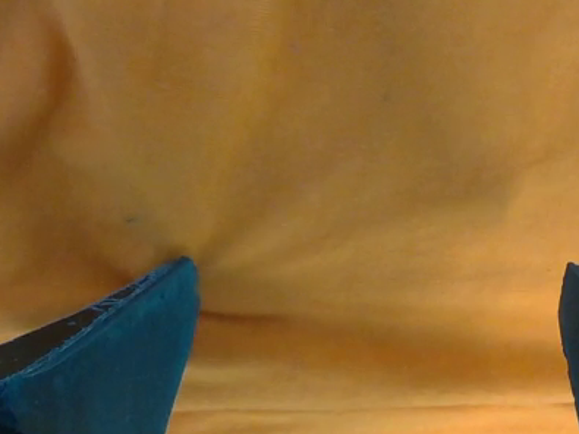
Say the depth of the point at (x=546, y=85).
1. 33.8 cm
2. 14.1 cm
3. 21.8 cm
2
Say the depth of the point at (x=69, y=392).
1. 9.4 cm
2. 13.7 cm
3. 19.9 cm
1
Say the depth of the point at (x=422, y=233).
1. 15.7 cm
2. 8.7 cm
1
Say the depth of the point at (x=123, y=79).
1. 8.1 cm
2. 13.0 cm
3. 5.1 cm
2
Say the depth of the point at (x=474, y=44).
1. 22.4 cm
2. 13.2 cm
2
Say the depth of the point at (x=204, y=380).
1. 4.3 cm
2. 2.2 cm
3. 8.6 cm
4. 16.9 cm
4
